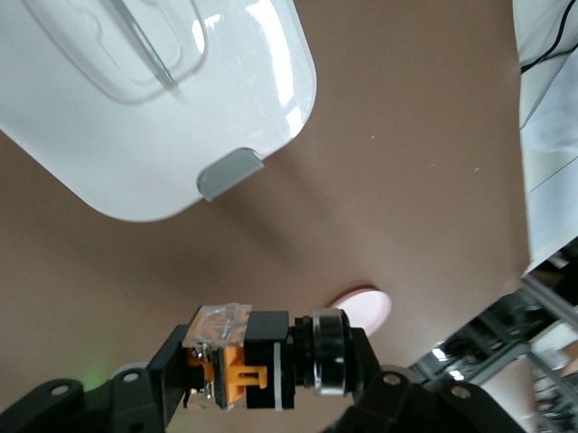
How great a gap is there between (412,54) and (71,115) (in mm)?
456

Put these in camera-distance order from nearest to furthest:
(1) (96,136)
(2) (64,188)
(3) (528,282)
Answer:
(1) (96,136) < (2) (64,188) < (3) (528,282)

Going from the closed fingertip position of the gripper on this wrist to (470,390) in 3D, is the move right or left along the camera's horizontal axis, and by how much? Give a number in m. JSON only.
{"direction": "right", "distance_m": 0.063}

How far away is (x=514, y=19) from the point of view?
54.9cm

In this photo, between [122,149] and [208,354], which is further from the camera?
[122,149]

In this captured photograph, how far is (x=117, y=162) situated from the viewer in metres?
0.285

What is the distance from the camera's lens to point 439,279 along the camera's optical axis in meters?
0.887

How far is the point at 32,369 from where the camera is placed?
1.825 ft

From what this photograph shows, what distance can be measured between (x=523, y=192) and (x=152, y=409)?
945 millimetres

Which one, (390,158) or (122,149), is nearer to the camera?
(122,149)

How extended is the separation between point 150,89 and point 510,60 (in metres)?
0.604

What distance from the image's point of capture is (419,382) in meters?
0.117

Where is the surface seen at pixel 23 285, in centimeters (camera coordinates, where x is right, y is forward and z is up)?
(-36.7, 47.3, -8.9)

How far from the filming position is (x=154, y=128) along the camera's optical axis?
0.282 meters

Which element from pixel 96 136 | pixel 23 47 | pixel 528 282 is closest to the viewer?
pixel 23 47

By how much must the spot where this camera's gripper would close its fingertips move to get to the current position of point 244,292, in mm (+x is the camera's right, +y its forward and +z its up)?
(-77, 478, -71)

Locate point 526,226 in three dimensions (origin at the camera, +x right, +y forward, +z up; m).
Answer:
(0.622, 0.918, -0.017)

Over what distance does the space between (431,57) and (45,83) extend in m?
0.501

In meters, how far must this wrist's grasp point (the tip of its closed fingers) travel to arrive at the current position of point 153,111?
0.210

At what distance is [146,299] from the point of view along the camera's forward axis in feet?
1.862

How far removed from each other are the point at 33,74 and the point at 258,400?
0.254 meters

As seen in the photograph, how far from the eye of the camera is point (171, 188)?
0.315 m

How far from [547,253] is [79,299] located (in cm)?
123.7

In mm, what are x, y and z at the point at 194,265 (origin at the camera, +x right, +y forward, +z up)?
(-158, 567, -73)

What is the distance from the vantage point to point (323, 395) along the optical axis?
13.7cm

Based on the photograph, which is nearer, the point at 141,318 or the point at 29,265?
the point at 29,265

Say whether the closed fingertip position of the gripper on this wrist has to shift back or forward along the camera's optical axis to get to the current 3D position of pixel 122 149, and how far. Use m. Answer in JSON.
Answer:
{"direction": "forward", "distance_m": 0.117}
